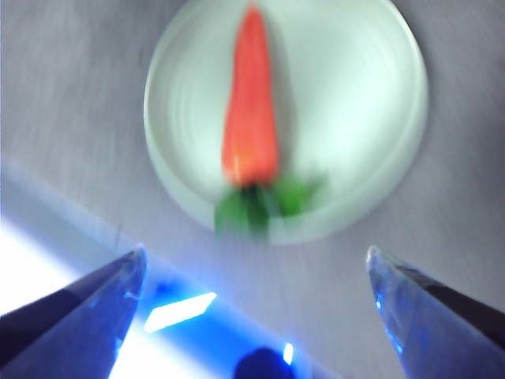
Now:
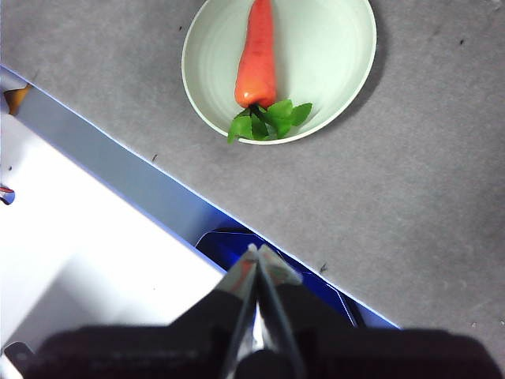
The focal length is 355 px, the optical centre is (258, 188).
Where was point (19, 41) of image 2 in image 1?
out of view
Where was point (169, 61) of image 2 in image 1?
[128, 100]
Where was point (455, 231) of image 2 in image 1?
out of view
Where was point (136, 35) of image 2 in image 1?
[83, 62]
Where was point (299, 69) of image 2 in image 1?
[307, 116]
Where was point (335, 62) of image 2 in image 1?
[359, 108]
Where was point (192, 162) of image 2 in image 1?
[169, 243]
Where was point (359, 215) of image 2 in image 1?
hidden
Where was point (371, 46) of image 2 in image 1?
[414, 93]
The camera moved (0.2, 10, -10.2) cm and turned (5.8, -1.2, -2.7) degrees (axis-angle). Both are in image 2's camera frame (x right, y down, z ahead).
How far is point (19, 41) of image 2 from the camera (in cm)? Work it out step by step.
In image 1: out of view, so can't triangulate
Depth ≈ 49.9 cm
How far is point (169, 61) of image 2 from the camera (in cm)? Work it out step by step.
In image 1: (128, 100)
Lens distortion: small
Corrected for the turn = (128, 100) rotated by (-5.8, 1.2, 2.7) degrees = (142, 132)
Shift in y = 132 - 61 = 71 px
Pixels from centre = 132 - 188 = -56 px
Depth = (focal length × move down - pixels from centre × move ahead) / shift = (355 × 10 - (-56) × (-10.2)) / 71 = (3550 - 571.2) / 71 = 2978.8 / 71 = 42.0 cm
